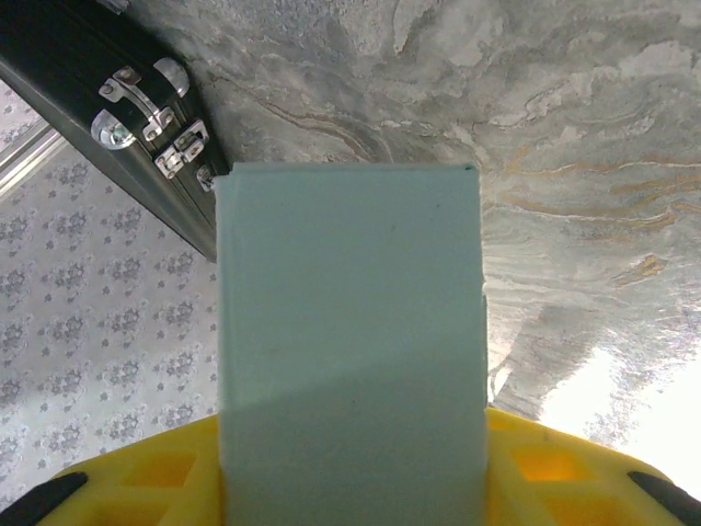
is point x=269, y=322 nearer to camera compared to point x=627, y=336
yep

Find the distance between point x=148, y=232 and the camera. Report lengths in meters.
0.741 m

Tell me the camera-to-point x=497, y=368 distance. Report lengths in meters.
0.329 m

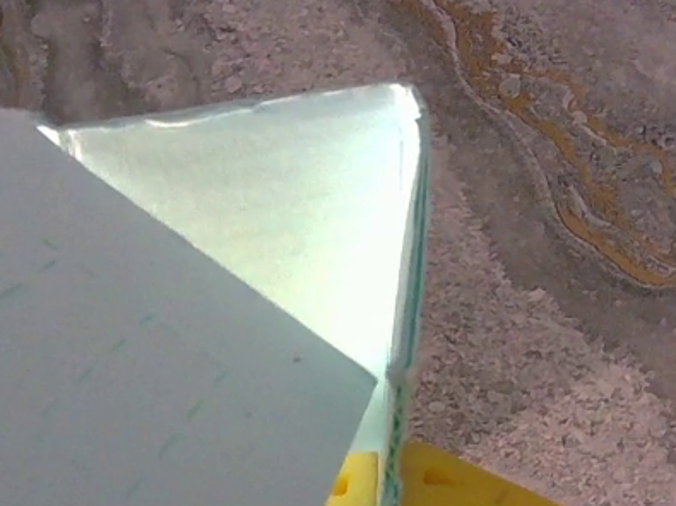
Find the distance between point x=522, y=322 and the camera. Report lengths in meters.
0.147 m

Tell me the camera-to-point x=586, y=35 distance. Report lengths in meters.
0.151 m

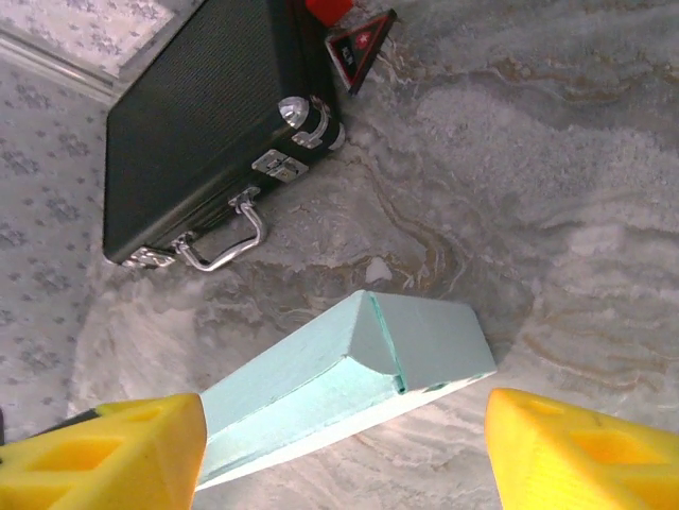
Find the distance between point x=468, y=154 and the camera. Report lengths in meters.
0.264 m

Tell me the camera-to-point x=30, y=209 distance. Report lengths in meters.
0.621 m

